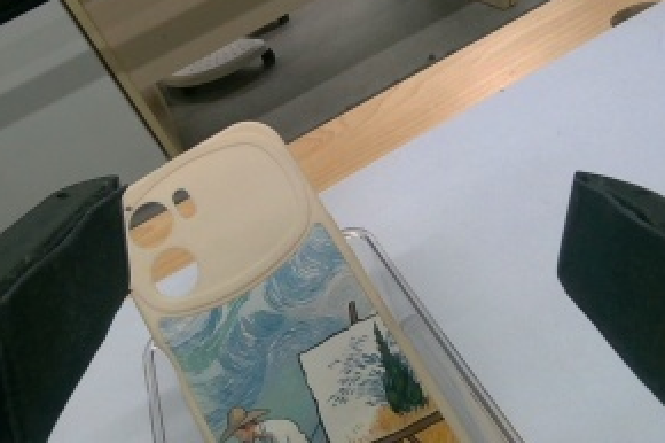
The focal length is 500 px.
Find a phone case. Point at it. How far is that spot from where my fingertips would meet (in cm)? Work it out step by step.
Where the fingertips would meet: pixel (335, 199), depth ~ 11.4 cm
Phone case: pixel (278, 336), depth ~ 18.2 cm
Ahead = object depth - fingertip depth = 18.2 - 11.4 = 6.8 cm
Right of the fingertips ~ -1.5 cm
Down from the fingertips ~ 5.5 cm
Total distance = sqrt(ahead**2 + right**2 + down**2) = sqrt(6.8**2 + (-1.5)**2 + 5.5**2) = 8.9 cm
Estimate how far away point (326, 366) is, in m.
0.179
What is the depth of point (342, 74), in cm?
167.7
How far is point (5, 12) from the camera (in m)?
0.853
